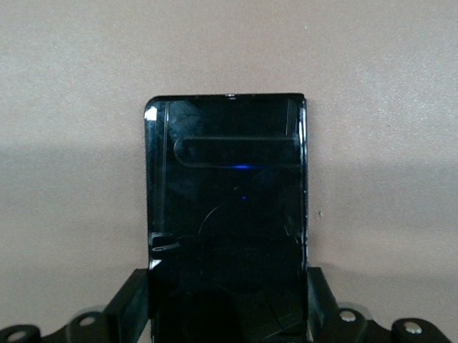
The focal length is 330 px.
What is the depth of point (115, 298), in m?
0.13
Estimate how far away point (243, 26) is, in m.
0.15
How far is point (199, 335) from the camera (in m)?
0.14
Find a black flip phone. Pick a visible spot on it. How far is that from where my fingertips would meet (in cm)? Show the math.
Where the fingertips would meet: pixel (228, 279), depth ≈ 16.4 cm
Black flip phone: pixel (226, 155), depth ≈ 13.8 cm
Ahead = object depth - fingertip depth = 13.8 - 16.4 = -2.6 cm
Right of the fingertips ≈ 0.1 cm
Down from the fingertips ≈ -6.3 cm
Total distance = √(ahead² + right² + down²) = √((-2.6)² + 0.1² + (-6.3)²) = 6.8 cm
